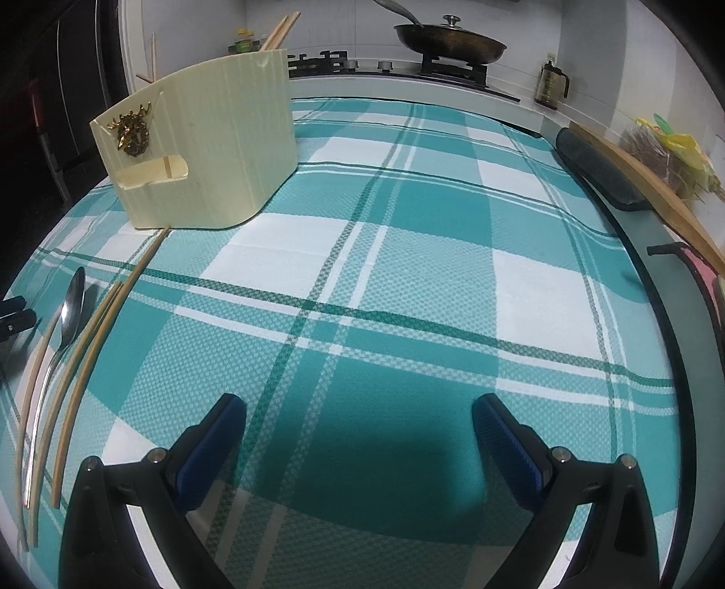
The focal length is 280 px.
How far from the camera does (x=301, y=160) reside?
25.3 cm

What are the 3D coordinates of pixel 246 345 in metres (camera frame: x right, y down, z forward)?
(-0.054, 0.015, 0.127)

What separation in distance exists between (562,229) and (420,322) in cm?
17.6

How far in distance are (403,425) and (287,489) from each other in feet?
0.173

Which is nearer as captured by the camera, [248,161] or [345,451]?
[345,451]

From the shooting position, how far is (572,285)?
0.149m

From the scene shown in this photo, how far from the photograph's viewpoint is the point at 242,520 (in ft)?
0.259

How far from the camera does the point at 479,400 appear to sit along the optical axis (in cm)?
10.2

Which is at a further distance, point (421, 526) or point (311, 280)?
point (311, 280)

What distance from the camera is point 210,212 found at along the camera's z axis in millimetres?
170

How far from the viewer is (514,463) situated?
0.069 m

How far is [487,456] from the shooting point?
0.093 metres

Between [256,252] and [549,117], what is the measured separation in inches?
23.79

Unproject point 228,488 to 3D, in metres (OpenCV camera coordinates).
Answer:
(-0.052, 0.070, 0.087)

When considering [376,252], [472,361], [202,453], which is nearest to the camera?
[202,453]

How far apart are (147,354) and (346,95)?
58.6 cm

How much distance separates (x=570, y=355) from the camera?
11.8 centimetres

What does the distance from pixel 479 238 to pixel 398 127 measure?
0.865 ft

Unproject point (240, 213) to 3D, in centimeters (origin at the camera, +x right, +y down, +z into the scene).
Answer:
(-8.5, -7.3, 18.0)

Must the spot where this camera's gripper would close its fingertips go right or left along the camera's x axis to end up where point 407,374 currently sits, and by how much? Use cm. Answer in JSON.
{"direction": "right", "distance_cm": 2.0}

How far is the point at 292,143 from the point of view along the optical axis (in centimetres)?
21.3

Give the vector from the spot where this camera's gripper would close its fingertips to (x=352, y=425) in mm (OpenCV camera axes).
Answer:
(-3, 8, -25)

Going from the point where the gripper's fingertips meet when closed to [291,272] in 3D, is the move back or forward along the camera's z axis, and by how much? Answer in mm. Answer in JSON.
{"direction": "forward", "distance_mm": 26}

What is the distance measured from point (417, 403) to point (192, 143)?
19.1 cm

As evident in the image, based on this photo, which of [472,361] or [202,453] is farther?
[472,361]

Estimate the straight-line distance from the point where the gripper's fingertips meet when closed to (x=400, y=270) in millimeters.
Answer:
70

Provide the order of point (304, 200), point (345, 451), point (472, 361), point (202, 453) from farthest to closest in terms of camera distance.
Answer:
point (304, 200) > point (472, 361) > point (345, 451) > point (202, 453)
